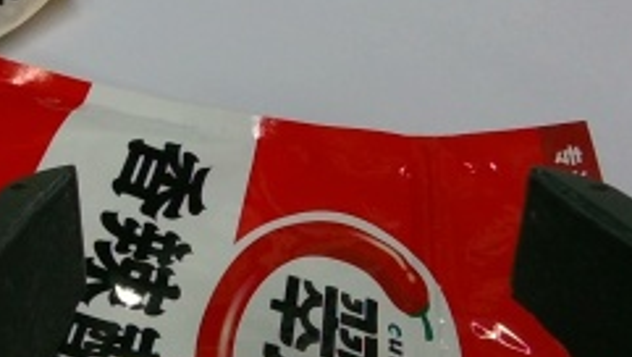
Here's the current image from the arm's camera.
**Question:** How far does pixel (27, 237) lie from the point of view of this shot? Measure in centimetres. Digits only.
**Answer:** 7.3

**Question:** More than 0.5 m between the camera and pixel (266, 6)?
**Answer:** No

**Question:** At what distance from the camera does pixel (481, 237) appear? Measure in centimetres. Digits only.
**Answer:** 16.6

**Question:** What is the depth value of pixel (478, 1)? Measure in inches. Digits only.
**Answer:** 10.0

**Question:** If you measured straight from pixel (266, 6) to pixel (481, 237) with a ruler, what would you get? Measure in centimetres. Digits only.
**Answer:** 12.7

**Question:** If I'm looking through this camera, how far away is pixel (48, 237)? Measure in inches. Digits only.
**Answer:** 3.2

